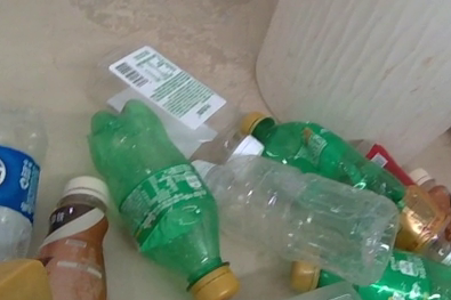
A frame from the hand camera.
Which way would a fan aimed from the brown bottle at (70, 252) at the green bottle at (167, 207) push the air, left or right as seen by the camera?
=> Right.
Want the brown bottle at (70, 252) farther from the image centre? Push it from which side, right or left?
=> Right.
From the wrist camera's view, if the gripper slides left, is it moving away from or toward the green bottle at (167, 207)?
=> Toward.
